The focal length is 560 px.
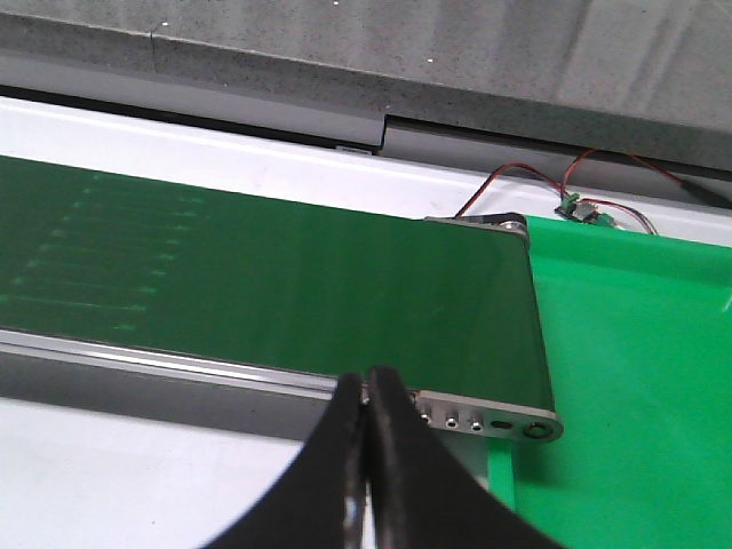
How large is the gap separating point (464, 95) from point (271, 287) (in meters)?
0.284

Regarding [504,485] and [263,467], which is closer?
[504,485]

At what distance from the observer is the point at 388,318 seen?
1.124 feet

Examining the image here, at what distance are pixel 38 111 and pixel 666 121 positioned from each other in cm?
60.3

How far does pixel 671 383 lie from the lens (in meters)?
0.414

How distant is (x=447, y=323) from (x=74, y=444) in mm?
231

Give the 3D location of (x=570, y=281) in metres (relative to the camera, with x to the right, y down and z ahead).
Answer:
(0.177, 0.018, 0.483)

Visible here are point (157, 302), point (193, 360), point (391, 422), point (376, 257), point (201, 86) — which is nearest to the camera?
point (391, 422)

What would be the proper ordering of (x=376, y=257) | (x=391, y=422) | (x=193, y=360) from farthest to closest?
(x=376, y=257) → (x=193, y=360) → (x=391, y=422)

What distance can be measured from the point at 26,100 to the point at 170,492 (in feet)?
1.523

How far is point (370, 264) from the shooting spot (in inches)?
14.73

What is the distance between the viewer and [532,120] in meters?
0.529

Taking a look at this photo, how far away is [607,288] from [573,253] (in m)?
0.041

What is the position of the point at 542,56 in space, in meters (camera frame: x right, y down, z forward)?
(0.189, -0.214, 0.593)

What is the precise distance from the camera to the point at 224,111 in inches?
22.51

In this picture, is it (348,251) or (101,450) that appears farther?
(348,251)

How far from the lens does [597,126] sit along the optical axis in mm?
526

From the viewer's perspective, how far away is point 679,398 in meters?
0.404

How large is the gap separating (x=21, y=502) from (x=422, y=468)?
1.033 ft

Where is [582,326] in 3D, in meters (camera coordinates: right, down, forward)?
(0.173, 0.051, 0.446)

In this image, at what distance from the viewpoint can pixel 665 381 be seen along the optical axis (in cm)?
41.4

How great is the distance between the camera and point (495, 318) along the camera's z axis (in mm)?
352

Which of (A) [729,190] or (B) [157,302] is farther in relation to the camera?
(A) [729,190]
